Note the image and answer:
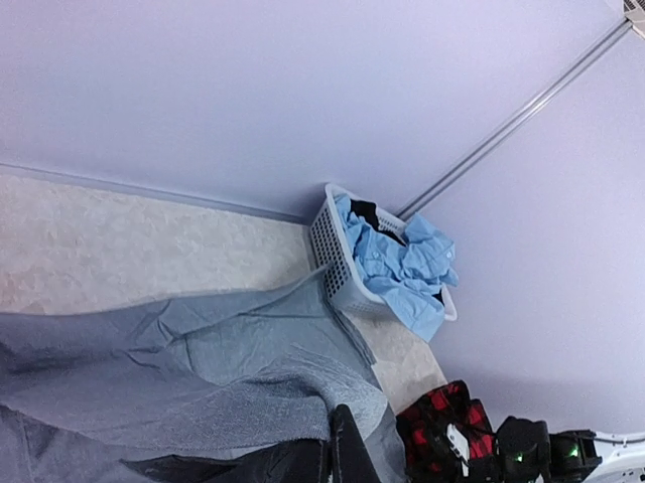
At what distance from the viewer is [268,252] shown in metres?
0.610

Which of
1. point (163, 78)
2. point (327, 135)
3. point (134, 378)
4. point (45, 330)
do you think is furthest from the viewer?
point (327, 135)

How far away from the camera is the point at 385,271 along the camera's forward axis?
71.1 cm

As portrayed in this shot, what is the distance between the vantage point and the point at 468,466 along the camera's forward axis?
40.6 centimetres

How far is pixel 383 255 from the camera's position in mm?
704

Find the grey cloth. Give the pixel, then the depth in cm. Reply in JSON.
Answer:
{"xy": [203, 382], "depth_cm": 37.5}

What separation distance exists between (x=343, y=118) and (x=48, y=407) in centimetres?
56.1

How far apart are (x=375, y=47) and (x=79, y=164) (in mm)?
457

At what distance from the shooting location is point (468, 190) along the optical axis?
0.854 metres

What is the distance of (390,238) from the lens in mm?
798

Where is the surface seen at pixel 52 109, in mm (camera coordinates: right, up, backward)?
(-330, 162, -325)

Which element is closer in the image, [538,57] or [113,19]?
[113,19]

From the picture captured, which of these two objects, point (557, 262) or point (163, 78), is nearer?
point (163, 78)

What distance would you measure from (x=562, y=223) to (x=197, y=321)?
76.5cm

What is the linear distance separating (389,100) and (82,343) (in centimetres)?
56.7

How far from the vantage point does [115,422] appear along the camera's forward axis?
258 millimetres

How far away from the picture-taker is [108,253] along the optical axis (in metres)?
0.388

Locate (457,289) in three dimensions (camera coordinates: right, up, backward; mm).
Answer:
(335, -118, -847)
